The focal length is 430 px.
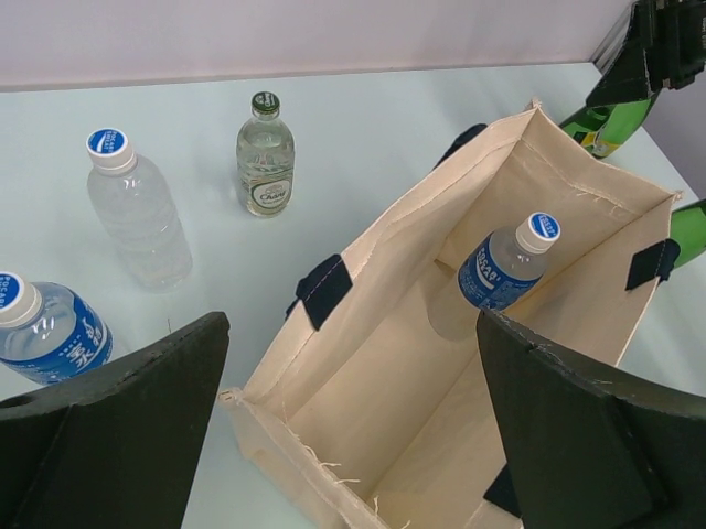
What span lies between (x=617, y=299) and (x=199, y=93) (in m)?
0.61

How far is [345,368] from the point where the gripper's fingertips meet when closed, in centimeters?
34.3

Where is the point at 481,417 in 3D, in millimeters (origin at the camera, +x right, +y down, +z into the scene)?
(104, 124, 357)

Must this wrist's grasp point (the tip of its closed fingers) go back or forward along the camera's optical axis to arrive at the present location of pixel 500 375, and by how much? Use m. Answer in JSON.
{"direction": "back", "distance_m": 0.022}

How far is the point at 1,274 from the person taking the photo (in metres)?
0.26

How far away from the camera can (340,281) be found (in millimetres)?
257

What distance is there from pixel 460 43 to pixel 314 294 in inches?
27.71

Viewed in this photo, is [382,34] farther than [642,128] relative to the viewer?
No

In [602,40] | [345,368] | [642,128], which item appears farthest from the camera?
[602,40]

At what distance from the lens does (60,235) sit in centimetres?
49.3

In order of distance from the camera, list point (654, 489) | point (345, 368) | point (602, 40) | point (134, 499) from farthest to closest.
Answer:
point (602, 40) > point (345, 368) > point (134, 499) > point (654, 489)

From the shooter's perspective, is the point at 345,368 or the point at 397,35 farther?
the point at 397,35

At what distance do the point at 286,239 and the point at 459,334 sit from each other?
0.24 metres

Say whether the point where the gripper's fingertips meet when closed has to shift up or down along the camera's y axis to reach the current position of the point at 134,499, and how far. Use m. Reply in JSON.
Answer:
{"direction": "down", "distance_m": 0.030}

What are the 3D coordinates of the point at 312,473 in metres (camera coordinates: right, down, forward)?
(-0.022, 0.103, 0.215)

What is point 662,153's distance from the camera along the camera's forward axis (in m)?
0.78

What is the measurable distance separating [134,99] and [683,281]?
847mm

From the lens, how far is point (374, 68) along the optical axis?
2.480ft

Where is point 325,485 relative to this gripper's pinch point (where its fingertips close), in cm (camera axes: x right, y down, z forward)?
(-1.4, 9.1, 6.4)

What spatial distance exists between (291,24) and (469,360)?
1.780 feet

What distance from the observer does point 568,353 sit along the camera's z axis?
0.10m

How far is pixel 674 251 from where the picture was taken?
0.986 ft

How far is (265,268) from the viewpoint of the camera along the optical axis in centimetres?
52.2

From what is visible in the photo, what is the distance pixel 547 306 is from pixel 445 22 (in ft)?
1.79

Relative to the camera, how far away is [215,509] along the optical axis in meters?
0.40

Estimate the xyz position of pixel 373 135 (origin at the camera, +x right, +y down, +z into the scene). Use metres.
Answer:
(0.025, -0.205, 0.662)

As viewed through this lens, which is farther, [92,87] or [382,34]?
[382,34]
